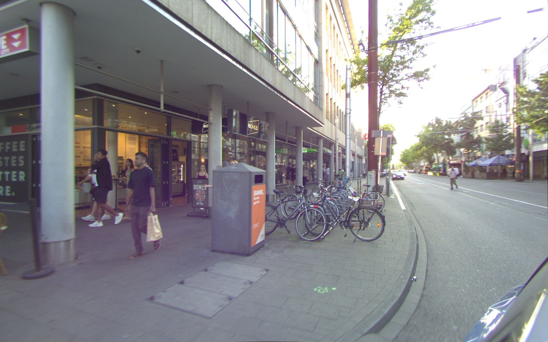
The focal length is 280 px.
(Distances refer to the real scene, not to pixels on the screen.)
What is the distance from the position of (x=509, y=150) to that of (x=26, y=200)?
51.8 meters

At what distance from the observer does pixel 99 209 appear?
7137mm

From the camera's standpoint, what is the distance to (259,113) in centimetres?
1285

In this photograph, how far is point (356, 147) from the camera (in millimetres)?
40085

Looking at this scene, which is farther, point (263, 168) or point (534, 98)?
point (534, 98)

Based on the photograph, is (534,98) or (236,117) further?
(534,98)

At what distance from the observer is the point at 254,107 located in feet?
38.2

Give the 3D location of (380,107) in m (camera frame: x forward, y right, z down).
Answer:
(17.18, 6.68, -3.49)

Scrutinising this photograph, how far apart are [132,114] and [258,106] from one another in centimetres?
598

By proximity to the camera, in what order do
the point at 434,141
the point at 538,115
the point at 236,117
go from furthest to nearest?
the point at 434,141, the point at 538,115, the point at 236,117

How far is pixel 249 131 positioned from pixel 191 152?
5.14m

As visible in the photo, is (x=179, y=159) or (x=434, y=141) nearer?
(x=179, y=159)

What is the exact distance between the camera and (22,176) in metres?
28.9

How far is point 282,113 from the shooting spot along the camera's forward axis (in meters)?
13.0

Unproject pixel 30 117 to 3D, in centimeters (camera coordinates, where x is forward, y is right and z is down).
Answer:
(1335, -1129, -229)

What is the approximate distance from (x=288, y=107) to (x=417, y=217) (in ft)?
20.2

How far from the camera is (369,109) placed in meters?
14.9

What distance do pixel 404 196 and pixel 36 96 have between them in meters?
17.0

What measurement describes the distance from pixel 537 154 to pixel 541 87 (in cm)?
1911

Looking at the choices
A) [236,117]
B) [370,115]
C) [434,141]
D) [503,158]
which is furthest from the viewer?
[434,141]

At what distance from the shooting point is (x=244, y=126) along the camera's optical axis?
977cm

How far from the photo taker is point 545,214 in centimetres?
928

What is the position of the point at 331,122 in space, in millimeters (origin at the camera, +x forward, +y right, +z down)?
(23671, 5120, -3679)
